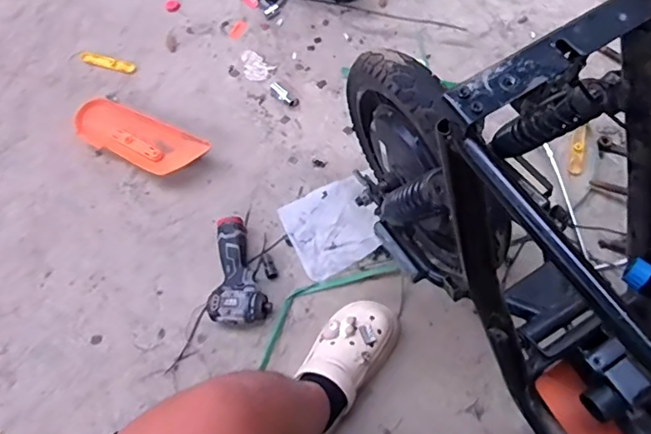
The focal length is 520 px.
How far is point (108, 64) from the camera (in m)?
1.266
